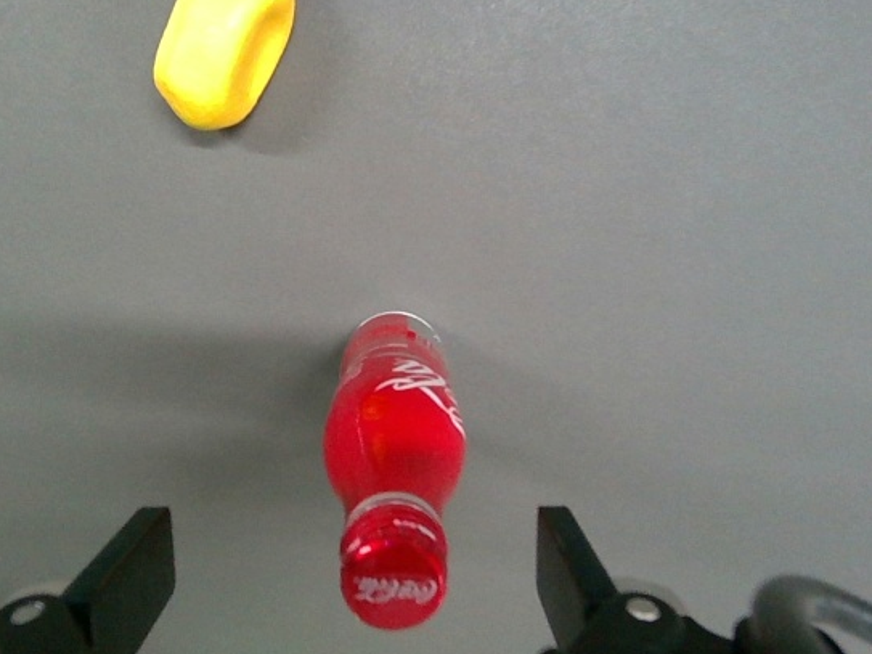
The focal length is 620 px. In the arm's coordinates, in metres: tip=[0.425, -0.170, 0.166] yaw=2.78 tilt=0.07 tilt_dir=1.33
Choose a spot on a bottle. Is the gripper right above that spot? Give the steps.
Bottle: at (394, 441)
Where the gripper would land: (354, 459)
Offset right in the image ≈ 0.012 m
Offset up in the image ≈ 0.002 m
Image right, in the arm's axes = (cos(yaw), sin(yaw)) = (cos(2.78), sin(2.78)) = (-0.935, 0.354)
Image up, in the arm's axes = (-sin(yaw), cos(yaw)) = (-0.354, -0.935)
Move = offset right × image right + offset up × image up = 0.012 × (-0.935, 0.354) + 0.002 × (-0.354, -0.935) = (-0.012, 0.002) m
New position = tip + move = (0.425, -0.170) + (-0.012, 0.002) = (0.413, -0.168) m
Distance to move = √((-0.012)² + 0.002²) = 0.012 m
Lined up (within 0.02 m)? 0.012 < 0.02, so yes
